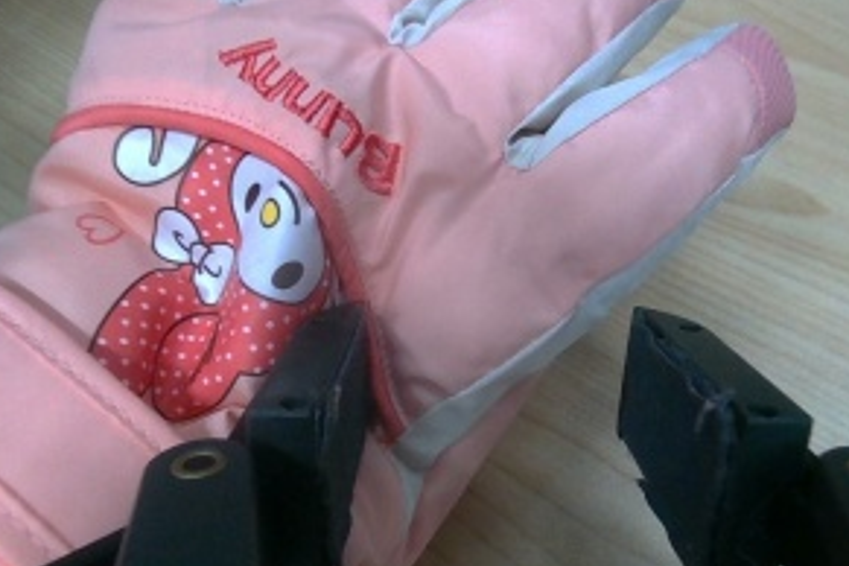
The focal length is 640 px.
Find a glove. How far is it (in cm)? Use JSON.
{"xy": [380, 144], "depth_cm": 9.1}
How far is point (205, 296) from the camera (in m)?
0.091
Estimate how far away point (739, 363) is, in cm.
8.1
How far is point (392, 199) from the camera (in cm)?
9.0
